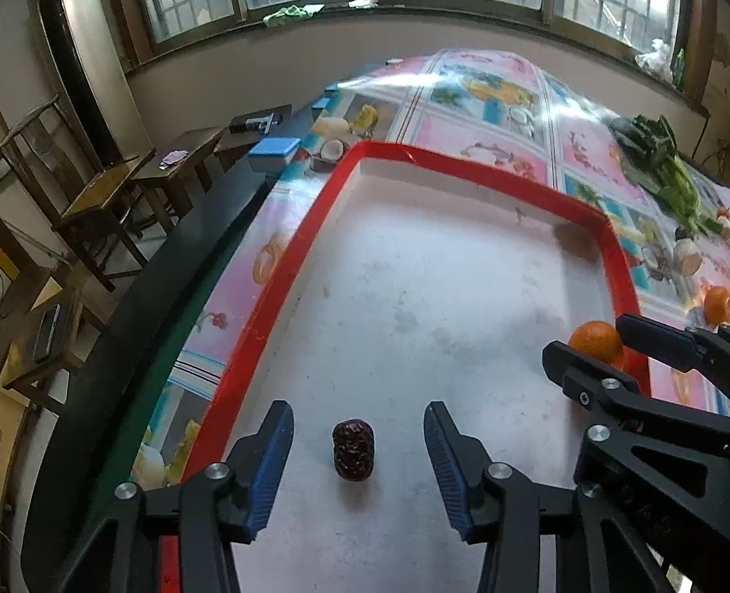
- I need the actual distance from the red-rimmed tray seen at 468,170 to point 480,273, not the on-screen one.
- 76 millimeters
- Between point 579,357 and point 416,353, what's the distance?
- 77 millimeters
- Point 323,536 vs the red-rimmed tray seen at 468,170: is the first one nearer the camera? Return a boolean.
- True
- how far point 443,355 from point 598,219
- 159 millimeters
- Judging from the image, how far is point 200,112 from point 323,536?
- 1658 millimeters
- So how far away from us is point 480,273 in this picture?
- 182 millimeters
